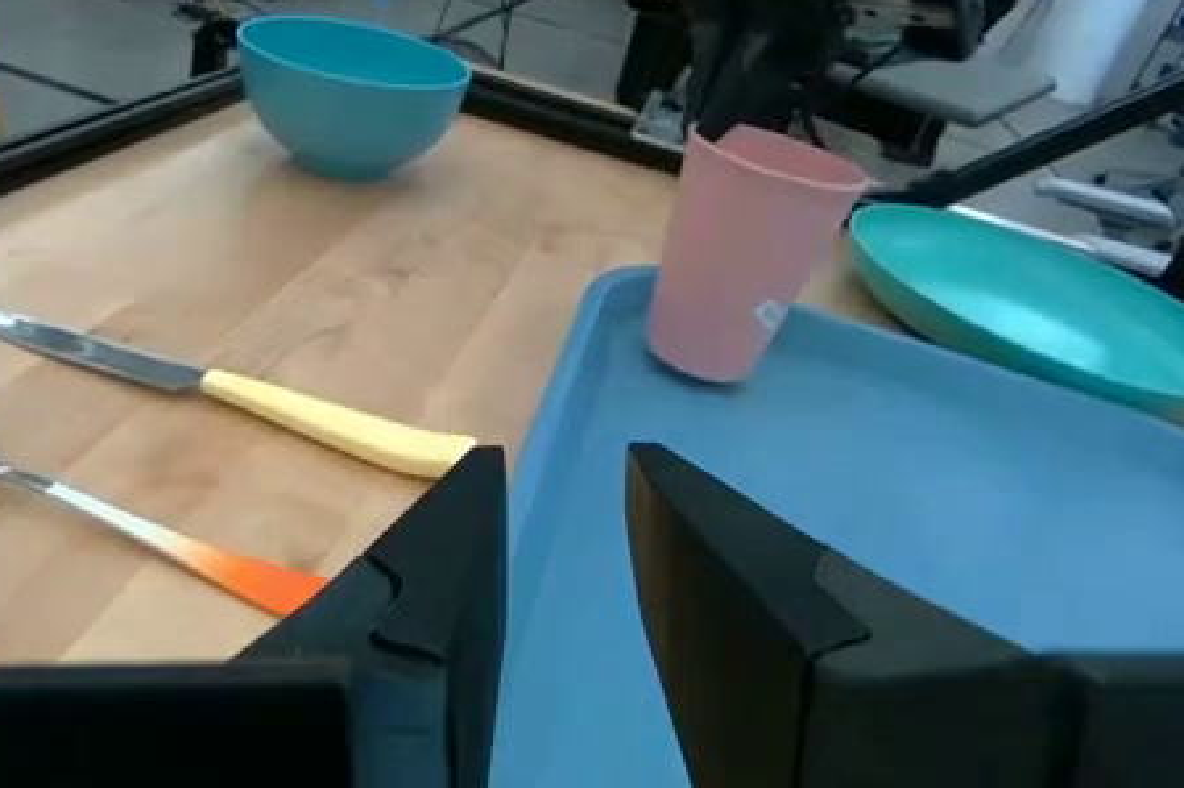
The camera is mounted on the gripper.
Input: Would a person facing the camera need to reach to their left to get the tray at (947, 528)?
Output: yes
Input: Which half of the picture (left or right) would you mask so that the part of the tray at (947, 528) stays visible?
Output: left
